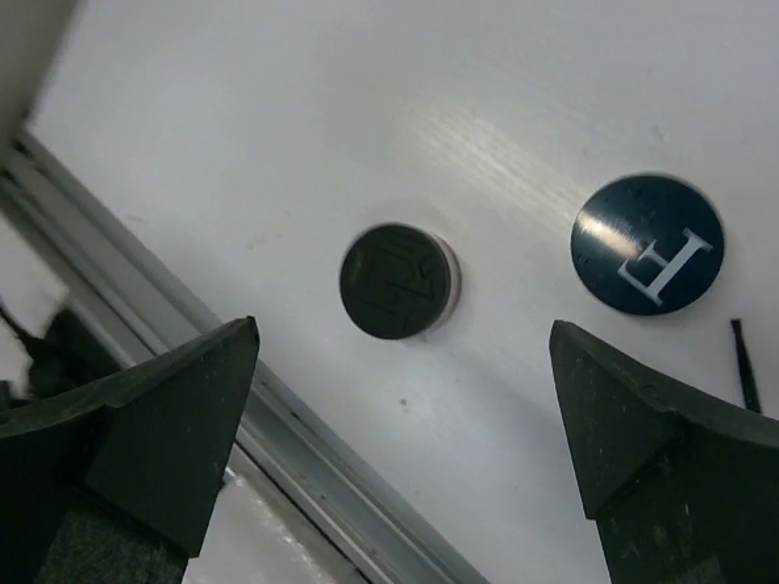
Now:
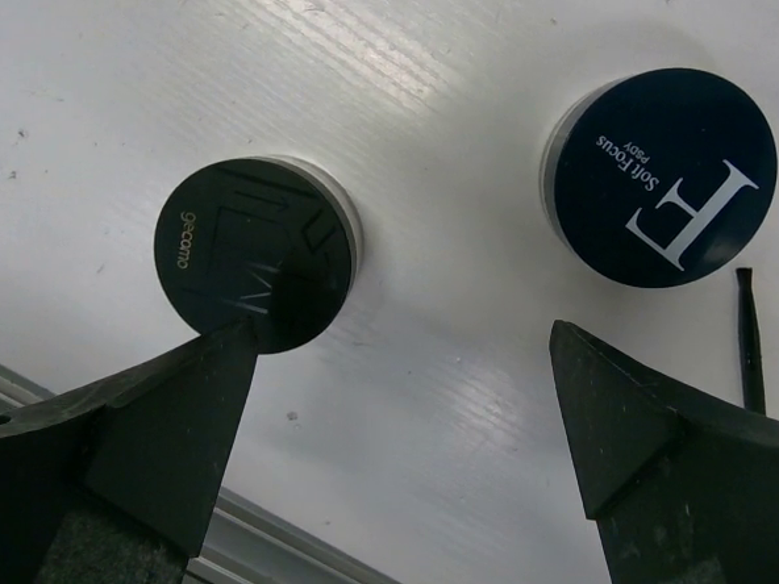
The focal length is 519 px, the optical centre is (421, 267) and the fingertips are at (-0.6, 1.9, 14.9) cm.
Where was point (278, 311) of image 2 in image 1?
[401, 312]
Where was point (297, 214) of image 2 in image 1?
[417, 255]
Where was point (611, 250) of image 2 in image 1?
[611, 288]
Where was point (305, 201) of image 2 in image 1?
[423, 247]
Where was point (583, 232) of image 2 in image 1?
[590, 274]
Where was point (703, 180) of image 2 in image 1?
[670, 243]
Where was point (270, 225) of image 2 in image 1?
[402, 260]
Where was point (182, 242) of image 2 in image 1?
[355, 269]
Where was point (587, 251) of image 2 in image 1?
[595, 288]
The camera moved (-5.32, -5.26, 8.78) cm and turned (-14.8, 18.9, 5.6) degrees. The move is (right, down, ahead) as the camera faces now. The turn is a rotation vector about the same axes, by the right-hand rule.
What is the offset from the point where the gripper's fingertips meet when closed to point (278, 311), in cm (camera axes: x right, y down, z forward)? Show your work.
In image 1: (401, 312)
Lens distortion: small
Corrected for the turn = (401, 312) rotated by (14.8, -18.9, -5.6) degrees = (217, 185)
Parallax in y = 185 − 311 = -126 px
Pixels from centre = 185 − 267 = -82 px
Depth = (focal length × move down − pixels from centre × move ahead) ÷ parallax = (519 × (-5.26) − (-82) × 8.78) ÷ (-126) = (-2729.94 − (-719.96)) ÷ (-126) = -2009.98 ÷ (-126) = 16.0 cm
Right of the camera = (x − centre x) × depth ÷ focal length = (278 − 421) × 16.0 ÷ 519 = -4.4 cm
Down from the camera = (y − centre y) × depth ÷ focal length = (311 − 267) × 16.0 ÷ 519 = 1.4 cm
Offset = (right, down, depth) − fingertips = (-4.4, 1.4, 16.0) − (-0.6, 1.9, 14.9) = (-3.8, -0.5, 1.1) cm
Between the fingers? maybe
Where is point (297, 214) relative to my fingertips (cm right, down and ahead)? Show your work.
In image 1: (417, 255)
Lens distortion: small
Corrected for the turn = (417, 255) rotated by (14.8, -18.9, -5.6) degrees = (226, 120)
Parallax in y = 120 − 214 = -94 px
Pixels from centre = 120 − 267 = -147 px
Depth = (focal length × move down − pixels from centre × move ahead) ÷ parallax = (519 × (-5.26) − (-147) × 8.78) ÷ (-94) = (-2729.94 − (-1290.66)) ÷ (-94) = -1439.28 ÷ (-94) = 15.3 cm
Right of the camera = (x − centre x) × depth ÷ focal length = (297 − 421) × 15.3 ÷ 519 = -3.7 cm
Down from the camera = (y − centre y) × depth ÷ focal length = (214 − 267) × 15.3 ÷ 519 = -1.6 cm
Offset = (right, down, depth) − fingertips = (-3.7, -1.6, 15.3) − (-0.6, 1.9, 14.9) = (-3.1, -3.5, 0.4) cm
Between the fingers? no
